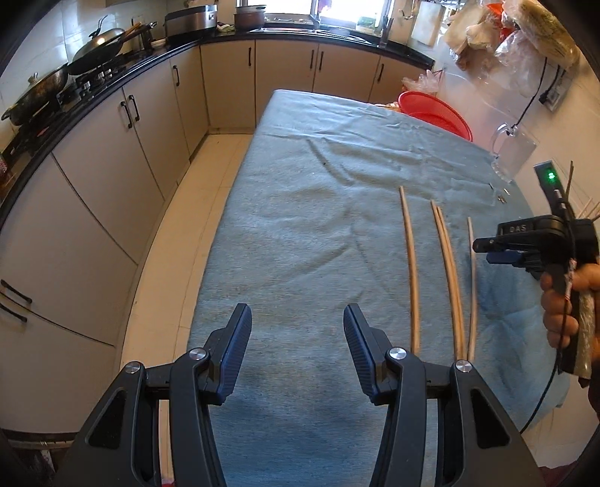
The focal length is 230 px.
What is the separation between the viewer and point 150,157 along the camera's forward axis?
84.4 centimetres

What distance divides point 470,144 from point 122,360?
1.512 m

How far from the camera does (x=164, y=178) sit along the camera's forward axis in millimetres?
1031

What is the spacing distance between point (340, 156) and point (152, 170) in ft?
3.190

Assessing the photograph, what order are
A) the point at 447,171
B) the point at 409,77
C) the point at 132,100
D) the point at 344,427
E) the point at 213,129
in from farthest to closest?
the point at 213,129, the point at 409,77, the point at 132,100, the point at 447,171, the point at 344,427

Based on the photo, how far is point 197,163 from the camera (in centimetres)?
134.1

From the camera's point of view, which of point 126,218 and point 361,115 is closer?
point 361,115

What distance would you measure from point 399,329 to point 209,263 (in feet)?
0.649

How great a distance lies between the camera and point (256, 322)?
7.52 inches

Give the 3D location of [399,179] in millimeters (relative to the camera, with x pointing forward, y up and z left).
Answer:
(317, 108, -156)

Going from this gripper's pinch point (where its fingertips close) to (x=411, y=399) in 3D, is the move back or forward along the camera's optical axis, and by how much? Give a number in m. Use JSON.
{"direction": "back", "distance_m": 0.077}

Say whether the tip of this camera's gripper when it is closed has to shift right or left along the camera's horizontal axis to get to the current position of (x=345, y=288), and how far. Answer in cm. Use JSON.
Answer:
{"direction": "right", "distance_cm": 4.6}

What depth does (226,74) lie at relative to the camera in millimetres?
1091

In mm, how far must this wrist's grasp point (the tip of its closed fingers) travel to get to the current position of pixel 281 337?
70

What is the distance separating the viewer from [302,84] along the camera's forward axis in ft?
3.818

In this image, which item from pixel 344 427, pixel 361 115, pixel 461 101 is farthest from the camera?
pixel 461 101

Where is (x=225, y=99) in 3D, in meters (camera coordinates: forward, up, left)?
(1.258, 1.015, 0.490)

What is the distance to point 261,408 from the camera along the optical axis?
0.153 meters

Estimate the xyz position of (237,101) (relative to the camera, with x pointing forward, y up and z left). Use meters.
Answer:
(1.281, 0.997, 0.403)

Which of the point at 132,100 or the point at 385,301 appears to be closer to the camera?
the point at 385,301

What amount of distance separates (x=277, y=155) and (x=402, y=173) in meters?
0.197

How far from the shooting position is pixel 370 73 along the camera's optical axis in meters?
1.039

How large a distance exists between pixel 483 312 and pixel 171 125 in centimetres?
137.3

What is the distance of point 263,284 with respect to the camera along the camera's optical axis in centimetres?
21.0

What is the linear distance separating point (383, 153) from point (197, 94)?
4.514ft

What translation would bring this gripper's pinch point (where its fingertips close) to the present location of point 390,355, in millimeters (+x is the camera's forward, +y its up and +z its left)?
(-55, -5, -35)
